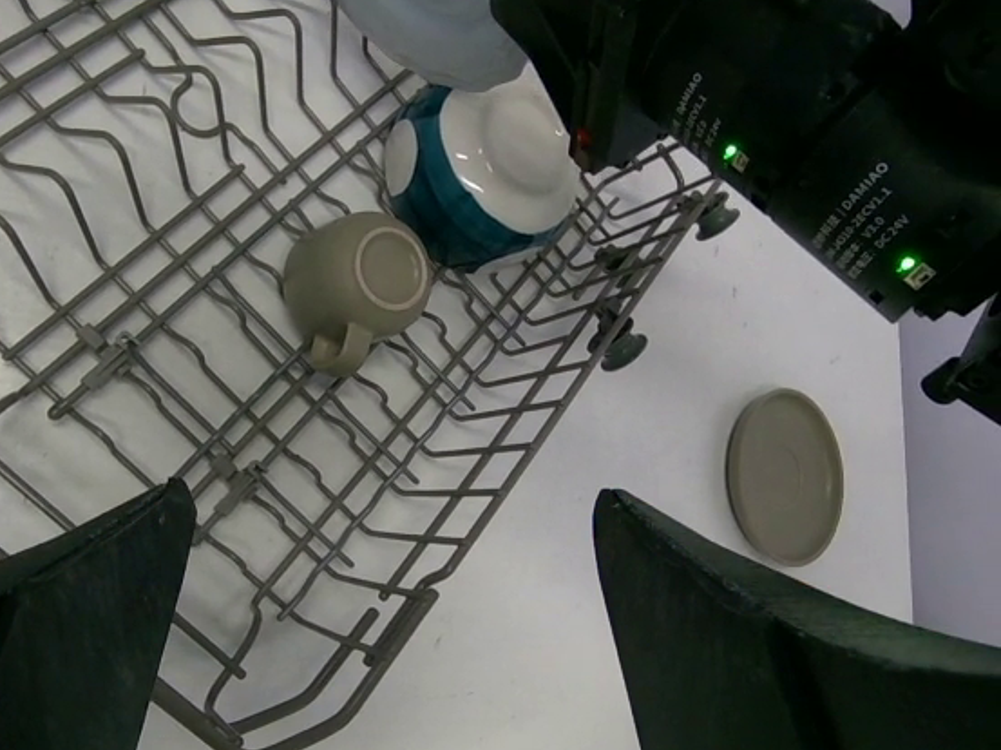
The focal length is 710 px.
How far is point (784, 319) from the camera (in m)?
0.610
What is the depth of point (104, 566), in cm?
10.9
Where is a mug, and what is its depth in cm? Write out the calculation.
Position in the image: (359, 270)
Edges: (294, 319), (427, 261)
Span in pixels = √((427 - 294)² + (319 - 261)²) = 145 px
Physical span ≈ 7.3 cm
Depth = focal length · physical span / span in pixels = 710 · 7.3 / 145 = 35.7 cm
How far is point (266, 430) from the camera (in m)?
0.359
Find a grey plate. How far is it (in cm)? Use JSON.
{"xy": [786, 466], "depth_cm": 58.0}
